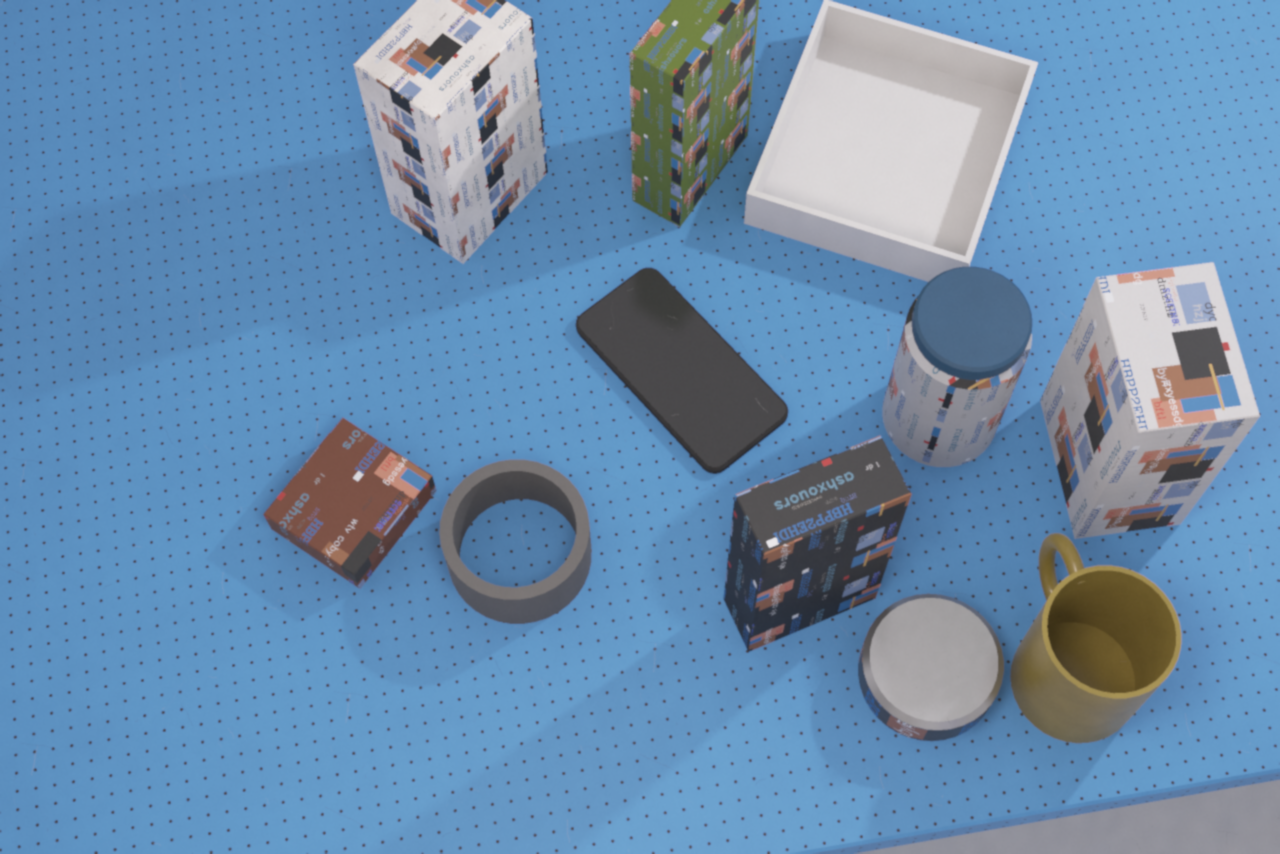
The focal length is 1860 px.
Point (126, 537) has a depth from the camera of 47 inches.
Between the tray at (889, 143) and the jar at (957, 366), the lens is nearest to the jar.
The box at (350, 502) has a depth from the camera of 46 inches.
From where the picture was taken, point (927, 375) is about 43 inches away.
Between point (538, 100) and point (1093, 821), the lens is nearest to point (538, 100).
